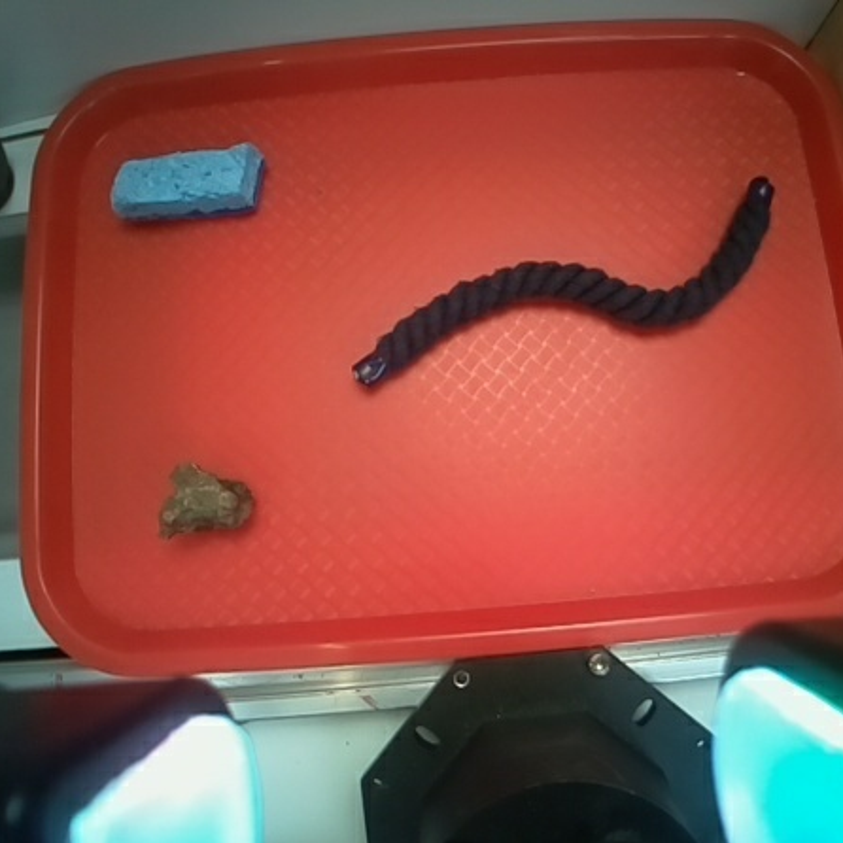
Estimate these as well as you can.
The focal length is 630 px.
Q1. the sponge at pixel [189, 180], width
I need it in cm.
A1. 3.3 centimetres

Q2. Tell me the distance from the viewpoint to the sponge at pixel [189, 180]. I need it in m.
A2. 0.286 metres

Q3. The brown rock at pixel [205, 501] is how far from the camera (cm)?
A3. 26.3 centimetres

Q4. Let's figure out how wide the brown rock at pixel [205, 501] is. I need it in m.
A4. 0.035 metres

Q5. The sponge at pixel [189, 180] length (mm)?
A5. 73 millimetres

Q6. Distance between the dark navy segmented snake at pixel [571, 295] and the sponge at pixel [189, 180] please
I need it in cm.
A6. 18.9 centimetres

